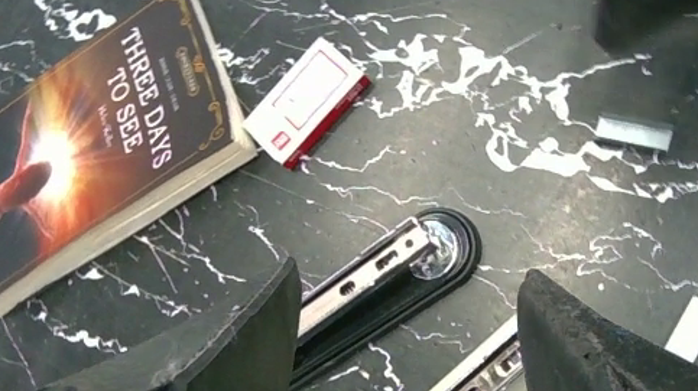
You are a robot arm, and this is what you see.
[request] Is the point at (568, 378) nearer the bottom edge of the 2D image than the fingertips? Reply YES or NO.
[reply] YES.
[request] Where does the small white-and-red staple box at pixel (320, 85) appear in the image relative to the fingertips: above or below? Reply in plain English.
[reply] In the image, the small white-and-red staple box at pixel (320, 85) is above the fingertips.
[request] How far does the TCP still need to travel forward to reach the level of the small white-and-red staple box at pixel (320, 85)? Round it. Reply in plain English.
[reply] Counting only the direction the gripper points, the small white-and-red staple box at pixel (320, 85) is ahead of the jaw tips by 8 in.
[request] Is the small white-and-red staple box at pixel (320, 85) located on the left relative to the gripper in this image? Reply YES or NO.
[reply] YES
